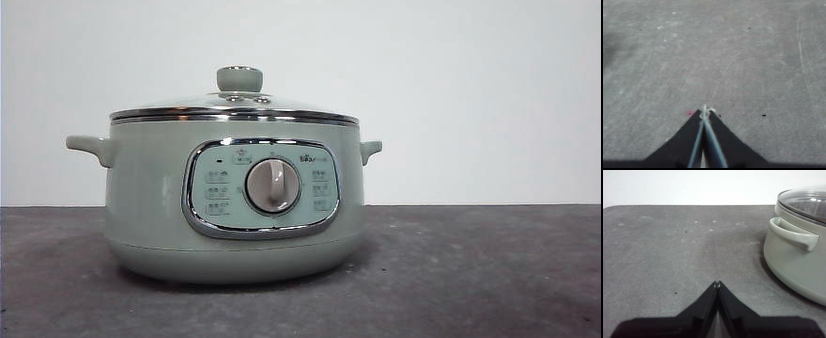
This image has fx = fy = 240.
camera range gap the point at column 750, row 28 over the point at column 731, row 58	8.6 centimetres.
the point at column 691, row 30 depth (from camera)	48.2 centimetres.
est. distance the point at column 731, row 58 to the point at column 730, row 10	21.2 centimetres.
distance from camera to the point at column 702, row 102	31.1 centimetres.
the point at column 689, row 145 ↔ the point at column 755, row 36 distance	38.8 centimetres.
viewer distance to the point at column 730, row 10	56.1 centimetres.
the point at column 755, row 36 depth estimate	45.2 centimetres.
